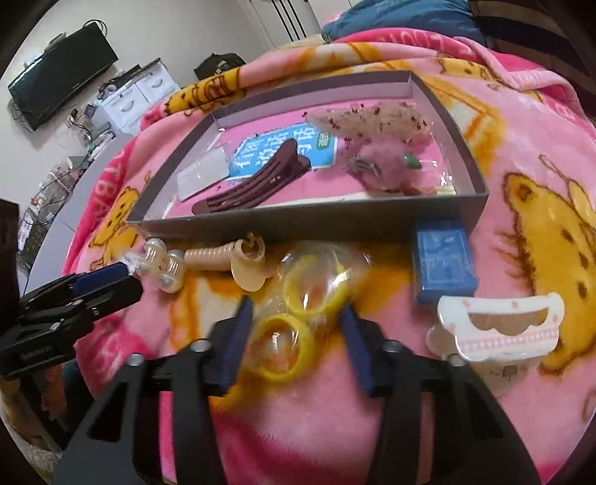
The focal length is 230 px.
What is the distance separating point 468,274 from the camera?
0.082m

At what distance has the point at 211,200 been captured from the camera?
189mm

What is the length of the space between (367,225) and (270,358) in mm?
88

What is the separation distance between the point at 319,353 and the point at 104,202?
51.3 cm

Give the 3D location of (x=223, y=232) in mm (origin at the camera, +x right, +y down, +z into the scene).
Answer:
(-52, -10, 157)

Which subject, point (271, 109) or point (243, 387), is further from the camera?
point (271, 109)

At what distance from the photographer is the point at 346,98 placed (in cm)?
24.9

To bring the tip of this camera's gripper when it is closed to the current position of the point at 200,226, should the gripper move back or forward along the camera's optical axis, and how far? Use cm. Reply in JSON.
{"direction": "forward", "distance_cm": 2.5}

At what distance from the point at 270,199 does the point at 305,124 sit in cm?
11.6

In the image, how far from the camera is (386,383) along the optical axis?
0.060 m

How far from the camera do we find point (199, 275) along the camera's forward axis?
171 mm

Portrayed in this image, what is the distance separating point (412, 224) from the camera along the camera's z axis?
0.361ft

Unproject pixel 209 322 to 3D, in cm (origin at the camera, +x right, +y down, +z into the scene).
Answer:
(-6.0, 5.2, 14.3)

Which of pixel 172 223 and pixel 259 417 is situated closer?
pixel 259 417

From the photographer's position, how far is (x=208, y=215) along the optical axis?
0.464 ft

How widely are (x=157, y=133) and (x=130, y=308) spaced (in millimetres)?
395

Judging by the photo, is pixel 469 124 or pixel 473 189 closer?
pixel 473 189

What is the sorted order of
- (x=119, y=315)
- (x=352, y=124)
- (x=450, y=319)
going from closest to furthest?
(x=450, y=319)
(x=352, y=124)
(x=119, y=315)

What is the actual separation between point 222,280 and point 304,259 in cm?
6.5

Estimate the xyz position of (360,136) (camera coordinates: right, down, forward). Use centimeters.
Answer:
(4.6, -8.0, 14.9)

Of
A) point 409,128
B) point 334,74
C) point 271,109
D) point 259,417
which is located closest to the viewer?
point 259,417

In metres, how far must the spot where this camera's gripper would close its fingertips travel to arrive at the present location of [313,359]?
0.031

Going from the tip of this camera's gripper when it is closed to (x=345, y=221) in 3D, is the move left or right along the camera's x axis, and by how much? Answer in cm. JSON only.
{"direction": "right", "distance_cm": 2.5}

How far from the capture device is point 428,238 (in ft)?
0.327

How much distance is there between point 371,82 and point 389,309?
0.269 m

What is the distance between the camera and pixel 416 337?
9.6 cm

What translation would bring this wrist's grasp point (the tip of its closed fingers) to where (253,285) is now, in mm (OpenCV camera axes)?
(-27, -13, 5)
